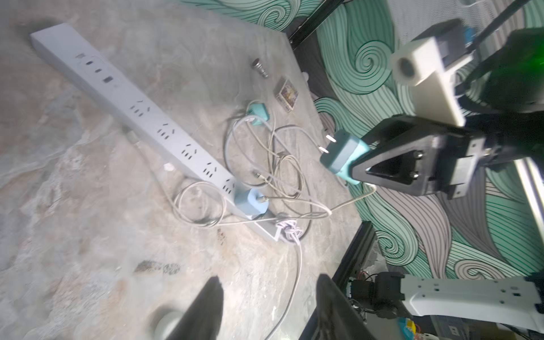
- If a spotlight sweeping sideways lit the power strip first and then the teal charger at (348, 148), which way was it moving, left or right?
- right
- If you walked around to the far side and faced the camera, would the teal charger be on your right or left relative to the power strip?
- left
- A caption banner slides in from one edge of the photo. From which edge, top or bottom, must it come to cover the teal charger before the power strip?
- bottom
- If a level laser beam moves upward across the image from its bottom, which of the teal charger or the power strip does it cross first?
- the teal charger
